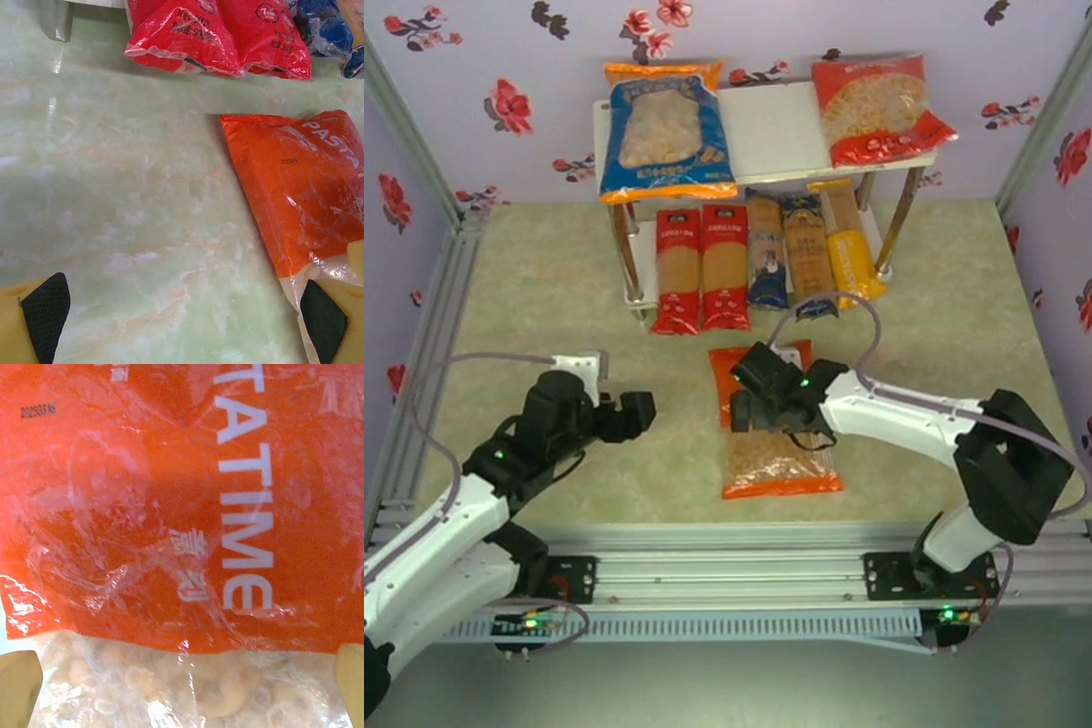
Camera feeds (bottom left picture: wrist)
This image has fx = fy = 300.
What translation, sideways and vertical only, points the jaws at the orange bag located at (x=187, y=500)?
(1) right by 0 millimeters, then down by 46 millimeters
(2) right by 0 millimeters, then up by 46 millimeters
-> 2
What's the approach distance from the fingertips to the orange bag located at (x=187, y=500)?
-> 21 millimeters
